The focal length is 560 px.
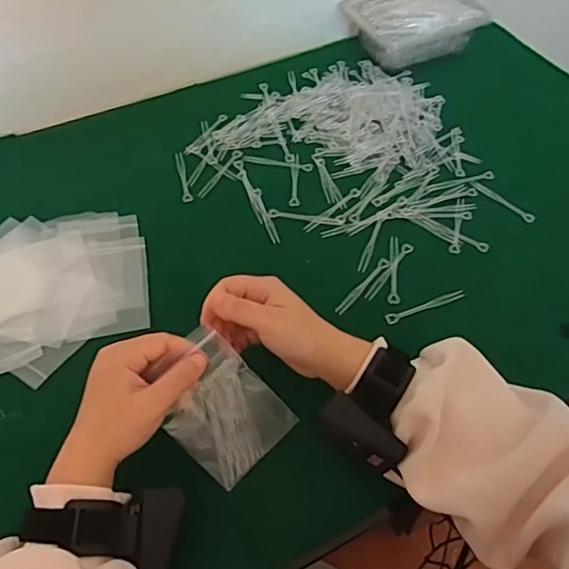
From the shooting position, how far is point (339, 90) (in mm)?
742

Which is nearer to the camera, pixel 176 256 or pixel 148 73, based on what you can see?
pixel 176 256

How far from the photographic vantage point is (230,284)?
470mm

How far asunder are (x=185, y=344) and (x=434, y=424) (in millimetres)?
197

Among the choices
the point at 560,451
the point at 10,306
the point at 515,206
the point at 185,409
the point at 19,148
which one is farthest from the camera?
the point at 19,148

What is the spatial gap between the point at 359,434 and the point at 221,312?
0.460ft

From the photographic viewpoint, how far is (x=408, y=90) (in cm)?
73.9

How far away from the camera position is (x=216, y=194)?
654mm

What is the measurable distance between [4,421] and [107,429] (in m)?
0.150

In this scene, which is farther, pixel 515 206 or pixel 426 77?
pixel 426 77

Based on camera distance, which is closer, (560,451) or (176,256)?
(560,451)

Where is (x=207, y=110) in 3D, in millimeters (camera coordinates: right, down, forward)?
(-97, -224, 742)

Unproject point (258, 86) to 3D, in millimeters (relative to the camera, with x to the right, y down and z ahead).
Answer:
(-33, -265, 768)

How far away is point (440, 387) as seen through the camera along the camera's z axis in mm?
415

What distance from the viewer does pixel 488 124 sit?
68.4 centimetres

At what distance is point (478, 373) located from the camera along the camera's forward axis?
0.439 meters

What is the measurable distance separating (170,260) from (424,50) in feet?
1.494

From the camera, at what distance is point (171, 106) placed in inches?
29.57

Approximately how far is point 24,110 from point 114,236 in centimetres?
23.3

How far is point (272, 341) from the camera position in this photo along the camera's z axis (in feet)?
1.436

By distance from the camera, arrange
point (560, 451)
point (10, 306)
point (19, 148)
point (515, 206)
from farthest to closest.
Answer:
1. point (19, 148)
2. point (515, 206)
3. point (10, 306)
4. point (560, 451)

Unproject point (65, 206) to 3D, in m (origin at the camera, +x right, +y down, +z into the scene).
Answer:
(-0.238, -0.085, 0.637)

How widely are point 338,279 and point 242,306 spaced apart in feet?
0.543
